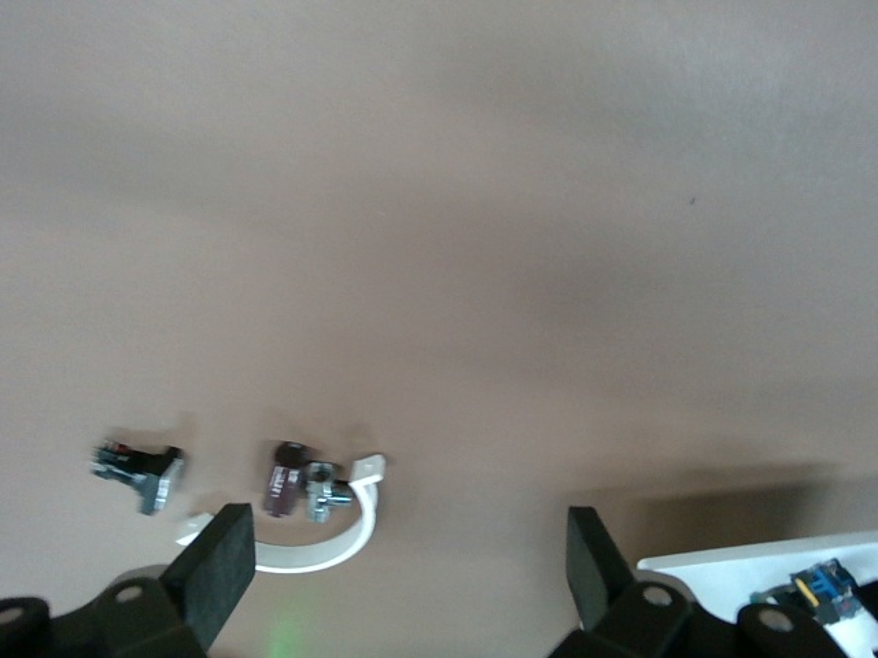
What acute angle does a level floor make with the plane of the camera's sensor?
31 degrees

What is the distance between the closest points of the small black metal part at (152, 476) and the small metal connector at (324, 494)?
101 mm

